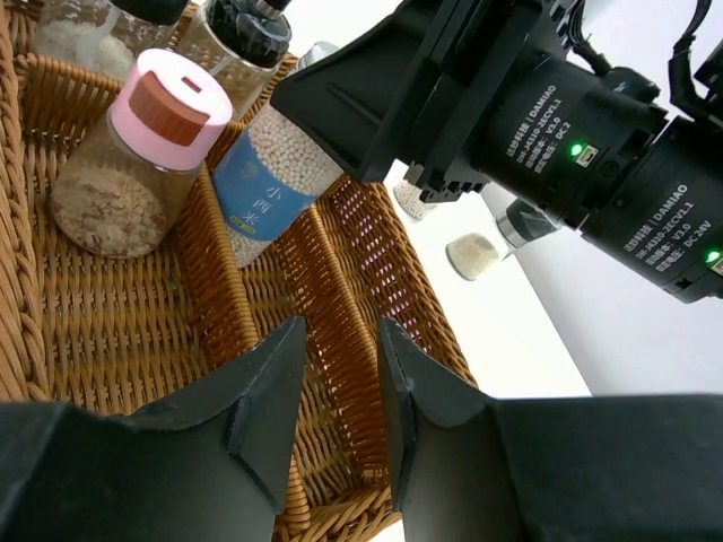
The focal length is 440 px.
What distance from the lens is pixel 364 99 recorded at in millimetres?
189

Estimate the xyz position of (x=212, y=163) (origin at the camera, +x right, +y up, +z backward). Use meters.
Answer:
(-0.107, 0.087, -0.333)

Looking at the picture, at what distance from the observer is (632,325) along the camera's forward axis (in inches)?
27.39

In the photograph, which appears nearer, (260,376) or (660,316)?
(260,376)

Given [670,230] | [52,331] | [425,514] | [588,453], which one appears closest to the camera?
[588,453]

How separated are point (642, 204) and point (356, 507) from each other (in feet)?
0.61

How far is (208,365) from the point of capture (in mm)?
257

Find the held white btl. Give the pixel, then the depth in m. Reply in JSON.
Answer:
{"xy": [262, 186], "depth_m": 0.252}

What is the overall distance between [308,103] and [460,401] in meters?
0.17

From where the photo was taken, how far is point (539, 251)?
2.608 feet

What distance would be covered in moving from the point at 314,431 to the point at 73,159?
0.691 feet

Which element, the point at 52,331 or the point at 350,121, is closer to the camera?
the point at 350,121

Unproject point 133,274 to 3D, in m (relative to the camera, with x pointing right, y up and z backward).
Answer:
(-0.130, 0.001, -0.260)

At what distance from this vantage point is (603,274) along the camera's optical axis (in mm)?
724

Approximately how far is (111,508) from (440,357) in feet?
1.08

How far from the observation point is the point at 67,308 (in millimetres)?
224

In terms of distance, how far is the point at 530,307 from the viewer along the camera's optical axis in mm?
693

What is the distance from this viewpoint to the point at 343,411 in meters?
0.30
